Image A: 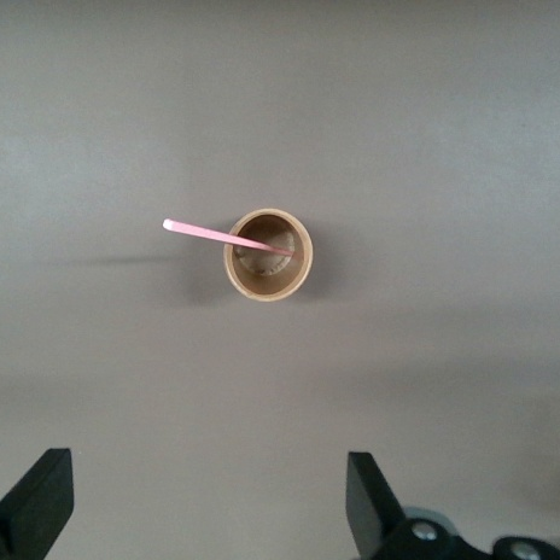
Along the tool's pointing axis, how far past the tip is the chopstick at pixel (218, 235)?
26.7cm
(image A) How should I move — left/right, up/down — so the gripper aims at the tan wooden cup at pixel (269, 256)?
right 4.3cm, then up 5.6cm
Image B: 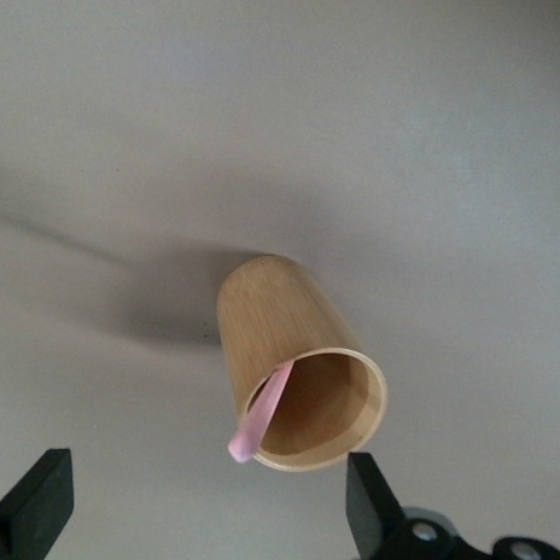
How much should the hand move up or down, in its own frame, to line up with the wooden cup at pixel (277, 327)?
up 2.9cm
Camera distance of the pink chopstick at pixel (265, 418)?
23.1cm
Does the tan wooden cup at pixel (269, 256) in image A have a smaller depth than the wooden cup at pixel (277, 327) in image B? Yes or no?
no
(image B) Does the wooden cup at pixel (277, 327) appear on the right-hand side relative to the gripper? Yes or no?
yes
